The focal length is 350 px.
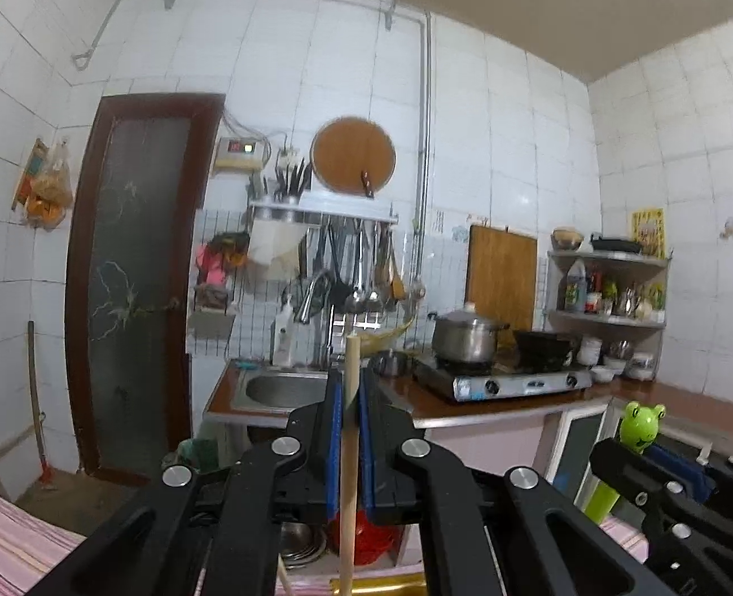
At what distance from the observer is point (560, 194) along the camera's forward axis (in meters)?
1.76

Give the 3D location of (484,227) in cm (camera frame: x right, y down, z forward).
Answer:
(57.3, -33.6, 159.3)

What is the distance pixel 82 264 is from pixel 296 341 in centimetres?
104.1

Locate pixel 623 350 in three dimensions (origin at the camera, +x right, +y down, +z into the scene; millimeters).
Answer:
(1430, 293, 1531)

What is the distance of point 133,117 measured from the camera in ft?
3.80

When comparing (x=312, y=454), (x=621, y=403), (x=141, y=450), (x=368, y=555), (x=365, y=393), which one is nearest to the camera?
(x=312, y=454)

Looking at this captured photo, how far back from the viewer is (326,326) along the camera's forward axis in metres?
1.36

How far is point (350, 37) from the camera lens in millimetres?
1386

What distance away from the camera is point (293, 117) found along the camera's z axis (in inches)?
52.96

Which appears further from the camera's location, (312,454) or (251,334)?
(251,334)

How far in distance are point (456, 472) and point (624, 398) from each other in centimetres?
156.6

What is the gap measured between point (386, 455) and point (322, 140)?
1.48 metres

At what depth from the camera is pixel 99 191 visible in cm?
115.5

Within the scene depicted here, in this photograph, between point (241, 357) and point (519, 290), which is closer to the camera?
point (241, 357)

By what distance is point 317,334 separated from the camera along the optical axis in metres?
1.36

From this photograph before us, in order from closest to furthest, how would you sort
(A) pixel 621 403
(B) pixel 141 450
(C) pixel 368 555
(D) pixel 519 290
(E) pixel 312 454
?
1. (E) pixel 312 454
2. (C) pixel 368 555
3. (A) pixel 621 403
4. (B) pixel 141 450
5. (D) pixel 519 290

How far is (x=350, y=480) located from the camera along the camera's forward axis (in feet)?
0.36

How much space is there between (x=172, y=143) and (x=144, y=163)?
0.510 ft

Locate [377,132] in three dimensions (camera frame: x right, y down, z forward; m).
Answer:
(0.056, -0.730, 1.426)

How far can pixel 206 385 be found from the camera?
1319 mm

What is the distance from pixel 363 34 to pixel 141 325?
5.717 ft

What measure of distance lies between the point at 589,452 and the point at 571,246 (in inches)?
41.51

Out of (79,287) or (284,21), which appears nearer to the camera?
(79,287)
